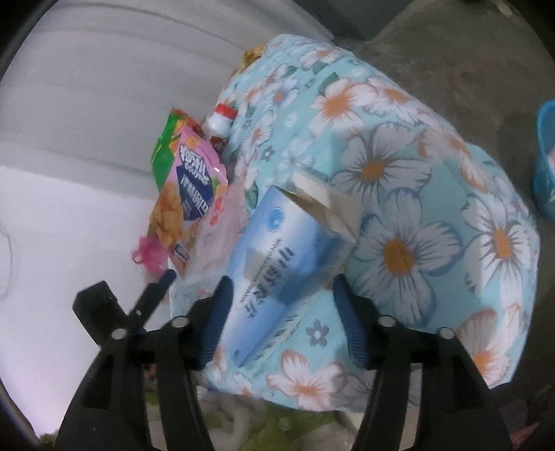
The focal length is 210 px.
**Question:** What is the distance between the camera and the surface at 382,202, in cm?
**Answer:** 13.0 cm

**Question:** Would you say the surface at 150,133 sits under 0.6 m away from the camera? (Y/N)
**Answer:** N

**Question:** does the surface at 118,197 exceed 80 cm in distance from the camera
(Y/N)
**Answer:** Y

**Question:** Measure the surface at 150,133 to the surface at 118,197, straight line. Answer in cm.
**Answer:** 49.4 cm

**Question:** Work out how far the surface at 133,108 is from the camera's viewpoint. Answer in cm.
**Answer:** 83.3 cm

